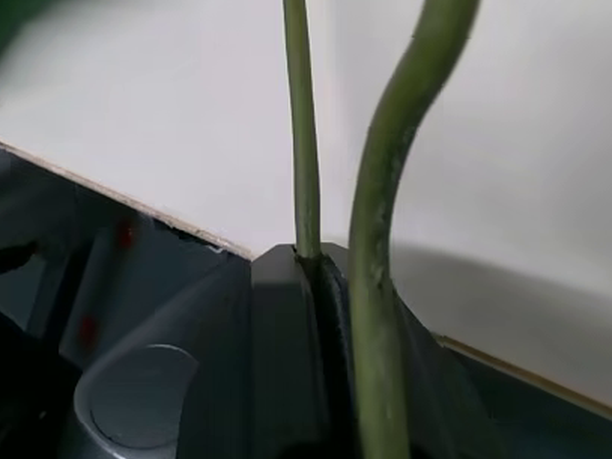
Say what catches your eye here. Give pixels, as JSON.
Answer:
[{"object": "wire", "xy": [372, 221]}]

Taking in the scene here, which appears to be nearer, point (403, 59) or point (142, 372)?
point (403, 59)

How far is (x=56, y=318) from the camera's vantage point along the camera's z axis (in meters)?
0.781

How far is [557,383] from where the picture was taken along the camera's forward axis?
0.361ft

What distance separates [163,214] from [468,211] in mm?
73

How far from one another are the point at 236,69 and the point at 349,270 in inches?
3.14

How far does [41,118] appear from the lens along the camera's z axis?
0.162 m

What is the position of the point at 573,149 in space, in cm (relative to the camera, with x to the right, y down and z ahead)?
(4.5, -1.4, 10.6)

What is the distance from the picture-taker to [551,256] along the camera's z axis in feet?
0.356

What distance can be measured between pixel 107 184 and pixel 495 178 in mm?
96

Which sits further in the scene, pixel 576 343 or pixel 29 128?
pixel 29 128

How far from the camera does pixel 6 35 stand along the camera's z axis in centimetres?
16.4

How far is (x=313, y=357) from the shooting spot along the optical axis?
0.216 feet

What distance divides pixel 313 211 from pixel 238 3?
0.062 meters

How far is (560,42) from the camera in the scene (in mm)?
105

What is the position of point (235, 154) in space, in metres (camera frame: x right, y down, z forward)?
(-0.016, -0.017, 0.134)

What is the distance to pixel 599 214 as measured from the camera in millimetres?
105

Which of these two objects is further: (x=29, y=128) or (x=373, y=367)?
(x=29, y=128)
